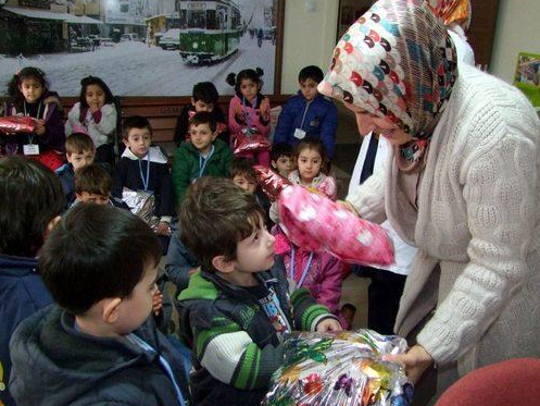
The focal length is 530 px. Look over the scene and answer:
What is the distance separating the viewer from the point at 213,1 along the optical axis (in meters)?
5.02

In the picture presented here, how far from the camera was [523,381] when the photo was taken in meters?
0.99

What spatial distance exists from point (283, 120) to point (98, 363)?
3.62 m

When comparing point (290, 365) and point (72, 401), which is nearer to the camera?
point (72, 401)

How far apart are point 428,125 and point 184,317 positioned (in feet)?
2.68

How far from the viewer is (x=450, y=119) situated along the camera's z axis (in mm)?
1117

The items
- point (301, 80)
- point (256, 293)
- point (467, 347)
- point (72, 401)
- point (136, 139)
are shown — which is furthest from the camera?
point (301, 80)

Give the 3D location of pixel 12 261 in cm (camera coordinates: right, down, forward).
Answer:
(-56, 13, 116)

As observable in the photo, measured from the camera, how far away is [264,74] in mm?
5351

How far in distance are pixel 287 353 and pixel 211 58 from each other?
4.31 metres

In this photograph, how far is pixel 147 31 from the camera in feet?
16.1

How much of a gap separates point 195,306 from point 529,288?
2.57 ft

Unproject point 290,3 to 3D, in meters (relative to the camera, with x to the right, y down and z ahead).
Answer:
(0.20, -1.93, 5.20)

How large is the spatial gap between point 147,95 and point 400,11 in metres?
4.30

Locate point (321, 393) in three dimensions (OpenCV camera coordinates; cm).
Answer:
(11, 41, 113)

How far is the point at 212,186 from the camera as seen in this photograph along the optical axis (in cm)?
140

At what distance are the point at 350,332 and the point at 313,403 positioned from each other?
8.8 inches

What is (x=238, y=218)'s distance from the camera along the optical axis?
131cm

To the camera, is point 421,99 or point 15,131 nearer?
point 421,99

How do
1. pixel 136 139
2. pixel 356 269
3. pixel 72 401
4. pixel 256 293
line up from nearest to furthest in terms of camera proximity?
pixel 72 401 → pixel 256 293 → pixel 356 269 → pixel 136 139

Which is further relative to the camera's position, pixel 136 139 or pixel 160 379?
pixel 136 139

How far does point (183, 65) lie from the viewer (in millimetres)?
5091

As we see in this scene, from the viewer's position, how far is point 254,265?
4.34ft
